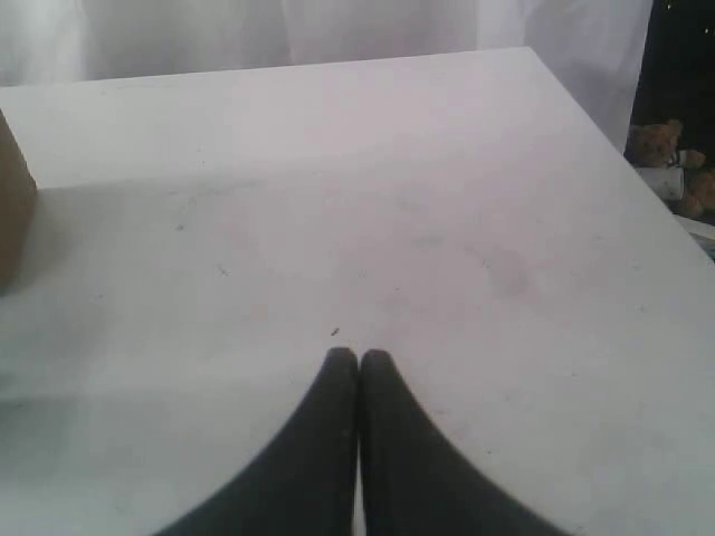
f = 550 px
> Distance of the point at (628,405) from the lens?
296 mm
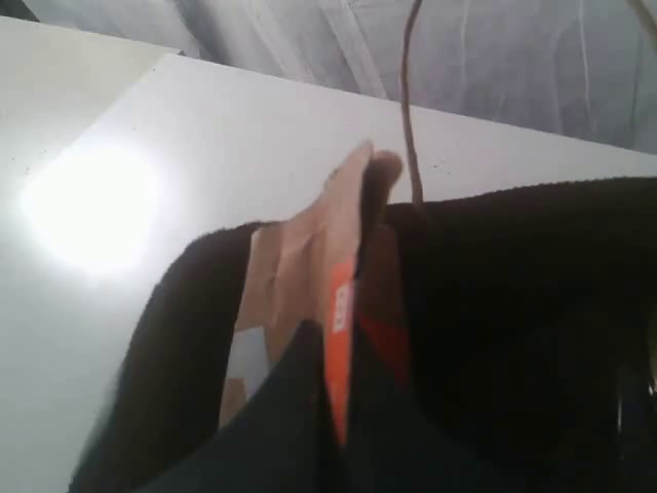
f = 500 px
> Distance of the point at (493,46) from the lens?
579 mm
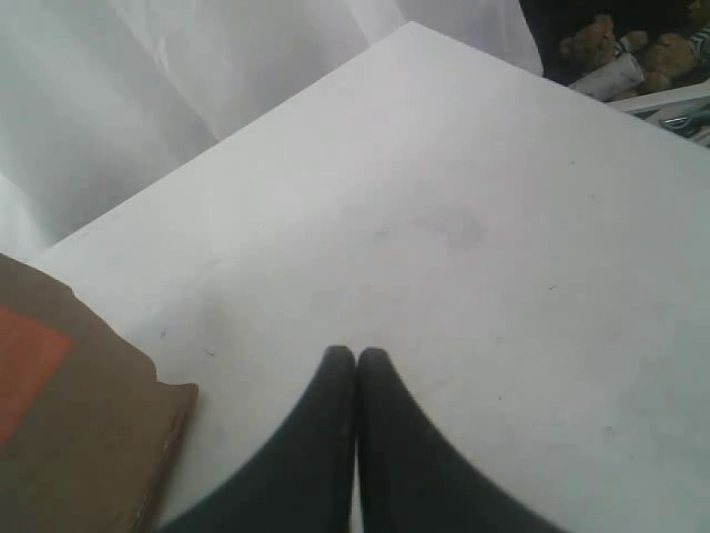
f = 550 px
> Distance of the point at (445,278) from the lens?
351 mm
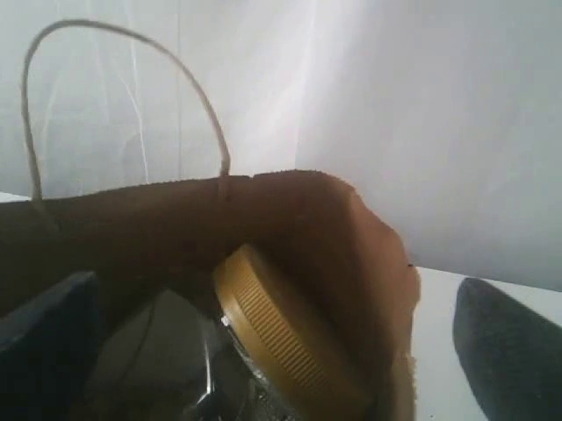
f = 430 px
> Distance of the point at (47,103) from the lens?
570 mm
